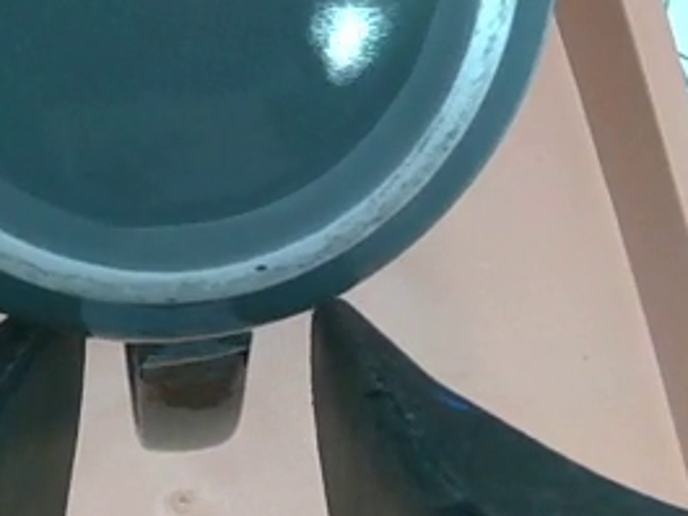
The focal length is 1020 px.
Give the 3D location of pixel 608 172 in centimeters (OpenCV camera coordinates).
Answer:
(5.2, -1.7, 20.9)

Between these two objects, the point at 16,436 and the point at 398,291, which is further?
the point at 398,291

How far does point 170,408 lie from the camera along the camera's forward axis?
141mm

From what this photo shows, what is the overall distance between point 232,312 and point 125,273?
0.01 meters

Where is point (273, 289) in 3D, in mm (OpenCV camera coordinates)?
(-8, 3, 110)

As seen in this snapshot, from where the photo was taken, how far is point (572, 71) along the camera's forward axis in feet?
0.66

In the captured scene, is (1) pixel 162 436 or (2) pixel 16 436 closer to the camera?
(2) pixel 16 436

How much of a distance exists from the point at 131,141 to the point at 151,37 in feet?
0.04

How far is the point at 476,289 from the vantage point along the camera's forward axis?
8.39 inches

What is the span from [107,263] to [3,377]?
0.02 m

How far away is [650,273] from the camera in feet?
0.70

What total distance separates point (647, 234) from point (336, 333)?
9.9 cm

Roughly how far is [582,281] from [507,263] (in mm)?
17

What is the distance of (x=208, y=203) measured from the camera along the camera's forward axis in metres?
0.11

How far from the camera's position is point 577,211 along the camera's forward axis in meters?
0.21

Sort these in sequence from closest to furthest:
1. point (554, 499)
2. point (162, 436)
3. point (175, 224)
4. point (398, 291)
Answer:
point (554, 499)
point (175, 224)
point (162, 436)
point (398, 291)

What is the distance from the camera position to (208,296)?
0.355 feet

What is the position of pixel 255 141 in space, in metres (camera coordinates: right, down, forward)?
(-0.009, -0.012, 0.105)

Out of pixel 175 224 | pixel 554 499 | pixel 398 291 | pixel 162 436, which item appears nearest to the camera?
pixel 554 499

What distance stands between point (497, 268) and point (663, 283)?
0.03 metres

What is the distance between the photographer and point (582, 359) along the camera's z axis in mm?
224

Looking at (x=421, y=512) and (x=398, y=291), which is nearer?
(x=421, y=512)

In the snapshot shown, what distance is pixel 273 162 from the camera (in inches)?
4.18
